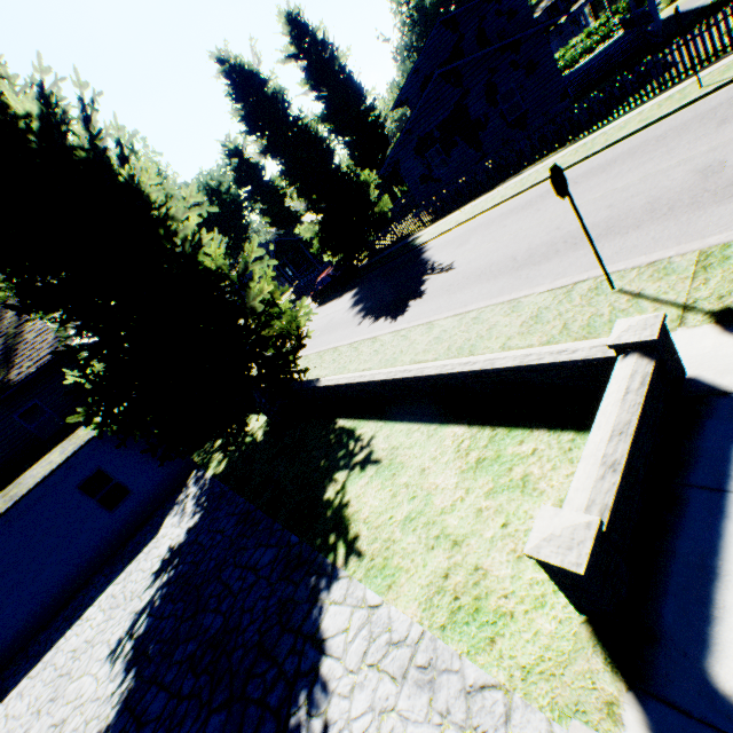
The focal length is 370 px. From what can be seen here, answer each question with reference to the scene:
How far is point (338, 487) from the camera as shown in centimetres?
711

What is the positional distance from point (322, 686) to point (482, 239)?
44.4 feet

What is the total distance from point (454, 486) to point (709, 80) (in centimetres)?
1485

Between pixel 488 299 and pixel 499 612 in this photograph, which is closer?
pixel 499 612

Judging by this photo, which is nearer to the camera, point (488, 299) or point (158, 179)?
point (488, 299)

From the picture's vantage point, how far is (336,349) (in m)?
14.5

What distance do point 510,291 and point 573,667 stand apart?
7563mm

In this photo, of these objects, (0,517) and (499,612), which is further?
(0,517)

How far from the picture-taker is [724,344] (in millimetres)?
4152

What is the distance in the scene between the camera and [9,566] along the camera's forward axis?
38.1 feet

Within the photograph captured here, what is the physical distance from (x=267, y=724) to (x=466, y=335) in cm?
723

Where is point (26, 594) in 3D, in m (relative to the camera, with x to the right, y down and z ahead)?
(-10.92, 7.35, 11.79)

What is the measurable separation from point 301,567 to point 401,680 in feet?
8.84

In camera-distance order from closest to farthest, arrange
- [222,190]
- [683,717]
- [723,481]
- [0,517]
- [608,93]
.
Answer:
[683,717] < [723,481] < [0,517] < [608,93] < [222,190]

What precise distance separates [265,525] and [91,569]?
967 centimetres

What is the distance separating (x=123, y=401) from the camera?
32.2 feet

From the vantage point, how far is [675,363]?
401 centimetres

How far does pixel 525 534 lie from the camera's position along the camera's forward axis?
404 centimetres

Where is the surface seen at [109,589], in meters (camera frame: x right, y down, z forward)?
(-7.44, 6.44, 10.60)

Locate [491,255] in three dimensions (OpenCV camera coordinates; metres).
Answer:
(3.99, -3.52, 11.66)

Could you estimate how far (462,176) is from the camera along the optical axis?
79.8ft

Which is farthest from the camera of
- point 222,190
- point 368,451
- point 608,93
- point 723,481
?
point 222,190

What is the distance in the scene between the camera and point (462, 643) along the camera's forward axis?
3.61 meters
